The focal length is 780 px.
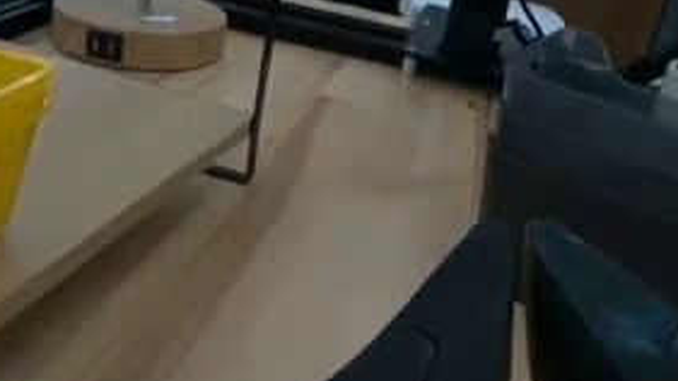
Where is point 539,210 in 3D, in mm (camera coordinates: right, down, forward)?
(96, 10, 366)

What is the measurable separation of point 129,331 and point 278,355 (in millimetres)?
67

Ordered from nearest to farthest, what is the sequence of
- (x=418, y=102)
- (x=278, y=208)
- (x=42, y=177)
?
(x=42, y=177) < (x=278, y=208) < (x=418, y=102)

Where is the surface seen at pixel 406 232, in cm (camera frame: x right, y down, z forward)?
(4.2, 2.5, 48.0)

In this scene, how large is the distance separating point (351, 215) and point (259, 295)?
4.05 inches

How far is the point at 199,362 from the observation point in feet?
1.170

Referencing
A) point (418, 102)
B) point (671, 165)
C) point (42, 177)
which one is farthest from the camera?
point (418, 102)

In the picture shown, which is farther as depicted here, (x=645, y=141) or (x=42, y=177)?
(x=42, y=177)

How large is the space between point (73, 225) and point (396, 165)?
261mm

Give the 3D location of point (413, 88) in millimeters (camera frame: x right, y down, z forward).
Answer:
(70, -95, 716)

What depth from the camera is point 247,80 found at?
0.676 m

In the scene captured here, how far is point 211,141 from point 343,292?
11.4 centimetres

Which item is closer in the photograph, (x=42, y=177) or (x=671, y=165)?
(x=671, y=165)

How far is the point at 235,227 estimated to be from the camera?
46.1 cm

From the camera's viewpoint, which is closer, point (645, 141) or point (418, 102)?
point (645, 141)

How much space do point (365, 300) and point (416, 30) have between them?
0.434 m

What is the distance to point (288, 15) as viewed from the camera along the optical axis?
80.6 centimetres

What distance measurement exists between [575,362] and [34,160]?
365 mm

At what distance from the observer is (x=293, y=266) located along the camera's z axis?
0.433 meters

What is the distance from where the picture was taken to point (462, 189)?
0.546 metres

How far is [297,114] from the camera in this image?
0.621 meters

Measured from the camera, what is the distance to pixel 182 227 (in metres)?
0.454

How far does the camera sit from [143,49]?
65.3 centimetres
